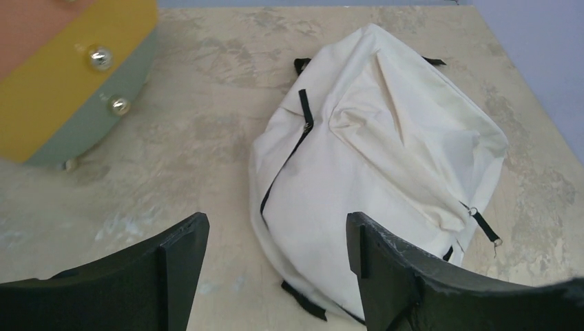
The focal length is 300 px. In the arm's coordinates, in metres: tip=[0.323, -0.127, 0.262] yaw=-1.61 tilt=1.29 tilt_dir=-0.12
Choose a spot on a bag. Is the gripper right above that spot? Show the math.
Bag: pixel (380, 145)
Where the gripper would land: (233, 273)
Error right in the image ≈ 0.161 m
Error up in the image ≈ 0.149 m
Image right, in the arm's axes = (cos(yaw), sin(yaw)) = (cos(-1.61), sin(-1.61)) = (-0.039, -0.999)
Image up, in the arm's axes = (-sin(yaw), cos(yaw)) = (0.999, -0.039)
Move = error right × image right + error up × image up = 0.161 × (-0.039, -0.999) + 0.149 × (0.999, -0.039) = (0.143, -0.167) m
Goal = tip + move = (0.323, -0.127) + (0.143, -0.167) = (0.466, -0.294) m
Distance to move = √(0.143² + (-0.167)²) = 0.220 m
Lined up (within 0.02 m)? 0.220 ≥ 0.02, so no
